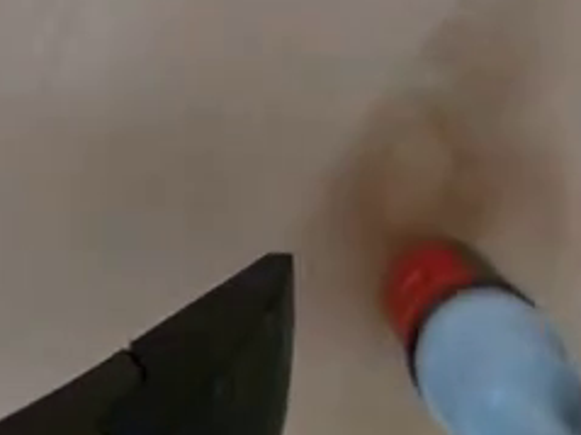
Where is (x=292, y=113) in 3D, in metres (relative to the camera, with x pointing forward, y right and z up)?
(0.114, 0.001, 0.015)

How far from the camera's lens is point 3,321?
119 mm

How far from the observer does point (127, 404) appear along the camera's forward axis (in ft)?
0.218

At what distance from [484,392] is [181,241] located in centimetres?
5.0

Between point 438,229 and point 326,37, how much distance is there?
3.4cm

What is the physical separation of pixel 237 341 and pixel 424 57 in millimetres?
56

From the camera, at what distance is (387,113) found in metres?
0.115

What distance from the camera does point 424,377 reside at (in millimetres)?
98

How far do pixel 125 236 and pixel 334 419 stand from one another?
0.043 meters

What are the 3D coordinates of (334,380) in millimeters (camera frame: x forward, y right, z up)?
(124, 7, -25)

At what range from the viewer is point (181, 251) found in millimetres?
118

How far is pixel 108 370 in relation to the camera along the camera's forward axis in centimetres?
7.3

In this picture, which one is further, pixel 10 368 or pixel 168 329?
pixel 10 368

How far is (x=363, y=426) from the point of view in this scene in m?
0.127

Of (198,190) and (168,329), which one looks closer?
(168,329)

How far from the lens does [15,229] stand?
0.115 m

